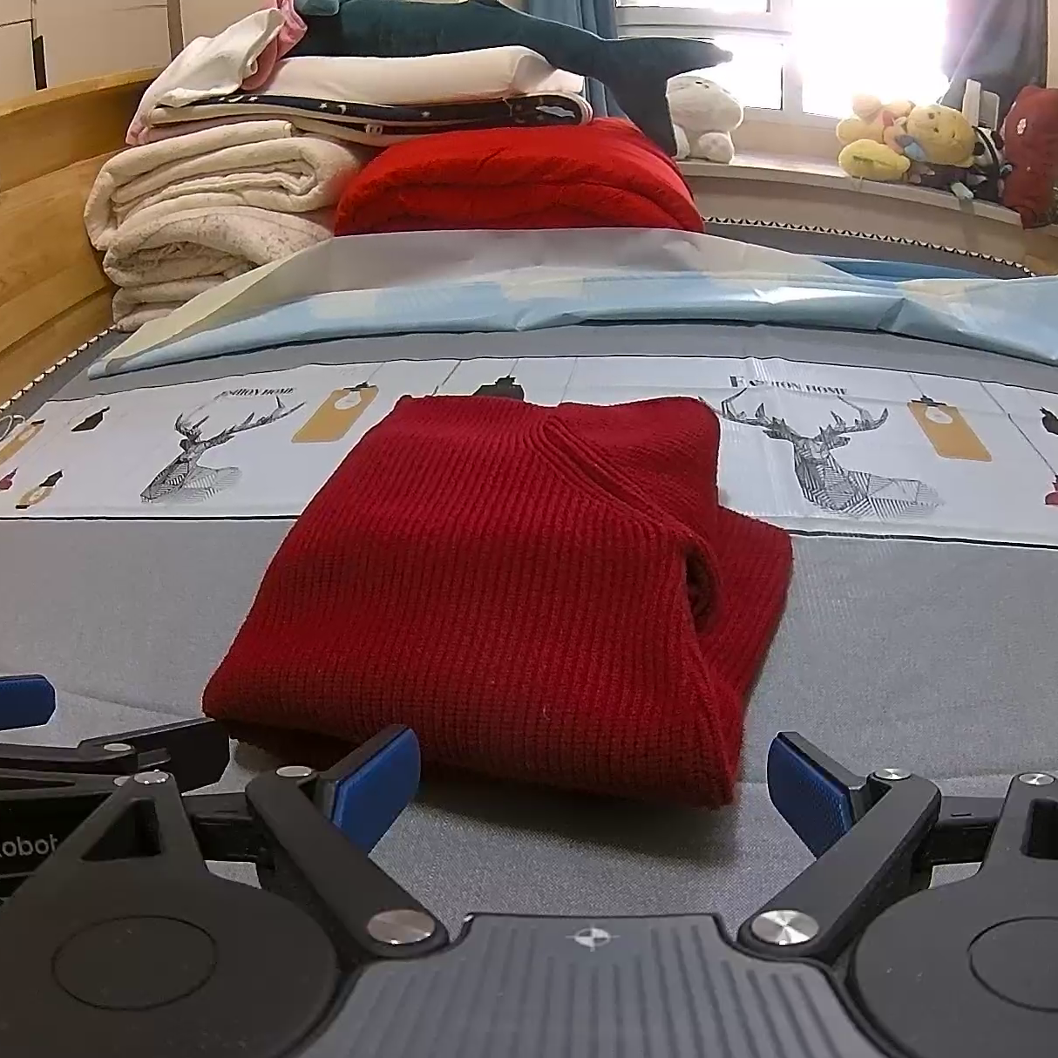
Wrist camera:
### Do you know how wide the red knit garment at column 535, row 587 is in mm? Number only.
281

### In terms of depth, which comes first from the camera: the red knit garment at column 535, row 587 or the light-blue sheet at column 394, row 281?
red knit garment

